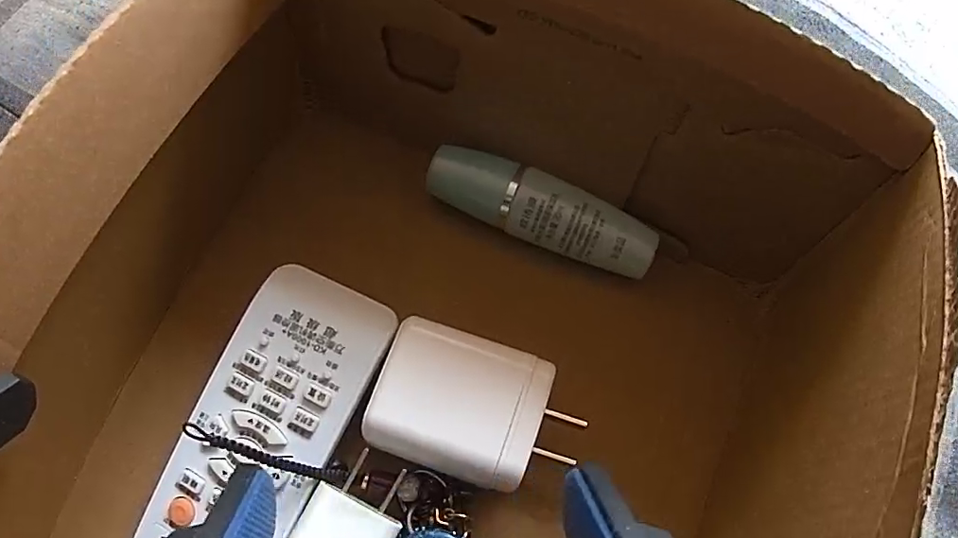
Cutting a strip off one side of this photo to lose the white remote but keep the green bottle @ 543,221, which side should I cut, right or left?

left

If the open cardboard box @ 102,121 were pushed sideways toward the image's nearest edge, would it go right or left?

left

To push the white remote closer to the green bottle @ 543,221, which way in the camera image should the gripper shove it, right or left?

right

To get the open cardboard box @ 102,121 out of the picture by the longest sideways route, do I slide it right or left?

right

